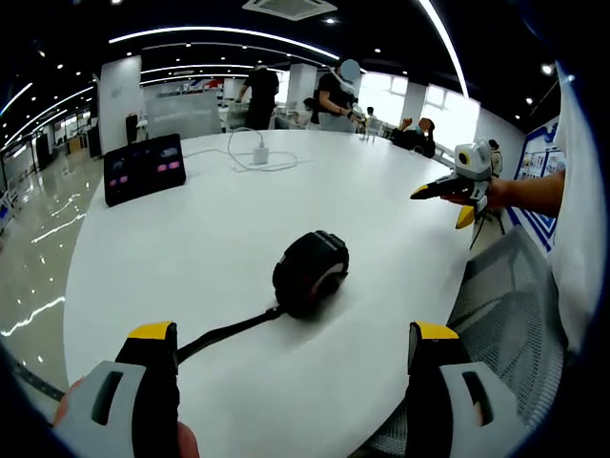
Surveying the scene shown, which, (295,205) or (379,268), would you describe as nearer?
(379,268)

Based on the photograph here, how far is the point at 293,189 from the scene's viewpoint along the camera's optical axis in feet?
1.56

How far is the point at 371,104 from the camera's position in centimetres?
524.7

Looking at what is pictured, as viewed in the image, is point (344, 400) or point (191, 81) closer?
point (344, 400)

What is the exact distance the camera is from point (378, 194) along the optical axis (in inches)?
21.05

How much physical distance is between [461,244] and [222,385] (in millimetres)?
554

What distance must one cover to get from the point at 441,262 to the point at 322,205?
0.28 meters

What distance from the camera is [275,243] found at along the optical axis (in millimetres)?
313

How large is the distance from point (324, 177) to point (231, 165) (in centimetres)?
28.3

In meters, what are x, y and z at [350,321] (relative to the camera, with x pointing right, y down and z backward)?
(0.060, 0.107, -0.219)

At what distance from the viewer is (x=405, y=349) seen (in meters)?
0.19

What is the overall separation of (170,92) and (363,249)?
7.48 meters

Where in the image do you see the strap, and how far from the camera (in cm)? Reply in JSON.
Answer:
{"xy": [224, 332], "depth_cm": 18.1}

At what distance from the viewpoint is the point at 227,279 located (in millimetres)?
246

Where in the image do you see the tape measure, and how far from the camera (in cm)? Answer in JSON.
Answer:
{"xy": [312, 270], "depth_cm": 17.9}

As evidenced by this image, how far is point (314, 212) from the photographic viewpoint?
1.323ft

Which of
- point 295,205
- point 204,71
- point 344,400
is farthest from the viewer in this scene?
point 204,71

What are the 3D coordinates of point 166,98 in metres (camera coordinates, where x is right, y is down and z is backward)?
(-0.712, -0.709, -0.724)

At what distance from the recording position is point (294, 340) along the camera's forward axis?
193 mm
